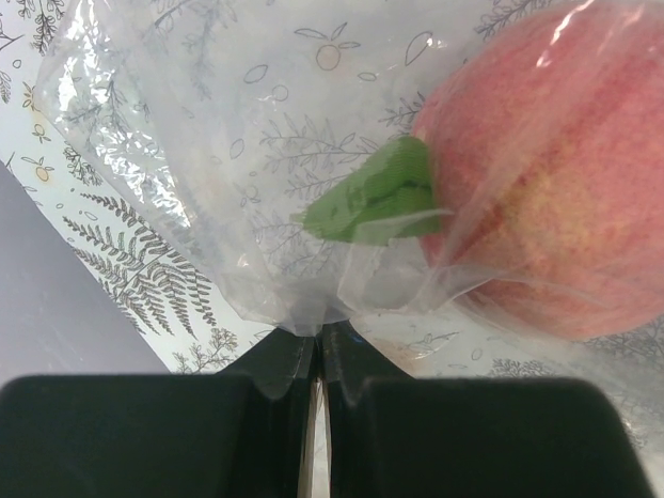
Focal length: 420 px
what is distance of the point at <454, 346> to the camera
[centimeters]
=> Roughly 18.5 centimeters
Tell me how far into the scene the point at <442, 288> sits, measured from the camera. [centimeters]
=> Roughly 13.0 centimeters
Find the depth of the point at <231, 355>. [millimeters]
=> Roughly 248 millimeters
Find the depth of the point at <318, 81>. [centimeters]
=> Roughly 14.4 centimeters
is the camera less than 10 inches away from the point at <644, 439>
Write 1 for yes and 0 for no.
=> 1
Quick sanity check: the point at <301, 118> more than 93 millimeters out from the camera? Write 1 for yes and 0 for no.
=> 1
